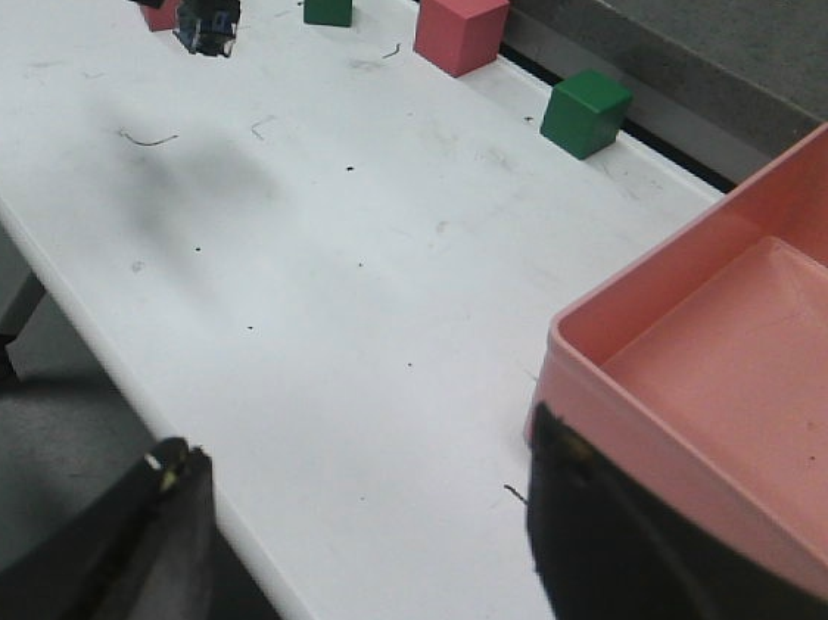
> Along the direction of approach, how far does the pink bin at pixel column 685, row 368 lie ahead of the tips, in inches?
About 13in
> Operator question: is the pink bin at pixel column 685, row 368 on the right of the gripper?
Yes
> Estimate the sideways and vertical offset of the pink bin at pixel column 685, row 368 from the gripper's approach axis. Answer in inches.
8in to the right / 6in down
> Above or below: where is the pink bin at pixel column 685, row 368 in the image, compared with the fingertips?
Above
